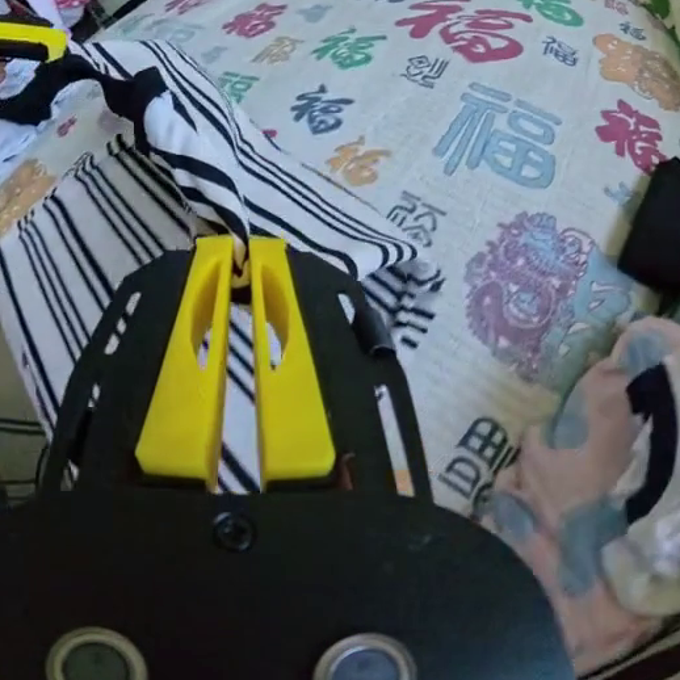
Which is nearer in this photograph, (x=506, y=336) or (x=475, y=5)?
(x=506, y=336)

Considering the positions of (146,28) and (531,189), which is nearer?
(531,189)

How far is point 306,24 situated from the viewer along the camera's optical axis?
42.9 cm

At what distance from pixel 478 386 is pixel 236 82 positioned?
0.470m

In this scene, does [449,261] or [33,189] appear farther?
[33,189]

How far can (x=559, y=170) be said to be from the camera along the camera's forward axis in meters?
0.327

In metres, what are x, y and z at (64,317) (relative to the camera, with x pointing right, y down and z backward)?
(-0.307, -0.012, -0.341)

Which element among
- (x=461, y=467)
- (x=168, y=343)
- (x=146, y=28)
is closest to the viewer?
(x=168, y=343)

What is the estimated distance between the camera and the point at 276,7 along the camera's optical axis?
0.458m

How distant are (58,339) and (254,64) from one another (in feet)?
1.494

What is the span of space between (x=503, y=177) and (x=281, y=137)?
24.3 cm

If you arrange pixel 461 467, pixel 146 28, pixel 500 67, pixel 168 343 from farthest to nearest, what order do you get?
pixel 146 28 → pixel 500 67 → pixel 461 467 → pixel 168 343

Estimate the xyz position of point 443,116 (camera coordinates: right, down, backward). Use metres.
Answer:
(0.125, -0.232, -0.354)

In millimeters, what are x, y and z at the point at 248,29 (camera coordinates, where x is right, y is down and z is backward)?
(-123, -499, -445)

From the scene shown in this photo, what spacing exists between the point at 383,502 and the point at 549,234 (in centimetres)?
33.6

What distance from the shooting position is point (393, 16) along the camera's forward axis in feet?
1.352

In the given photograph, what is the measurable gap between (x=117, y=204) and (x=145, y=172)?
0.055m

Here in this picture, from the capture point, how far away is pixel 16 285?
36.3 centimetres

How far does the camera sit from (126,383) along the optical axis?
6.8cm

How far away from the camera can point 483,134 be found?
34.4 cm

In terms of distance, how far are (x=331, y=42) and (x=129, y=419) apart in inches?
21.46

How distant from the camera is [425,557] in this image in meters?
0.055

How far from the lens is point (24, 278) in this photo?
36.3 centimetres
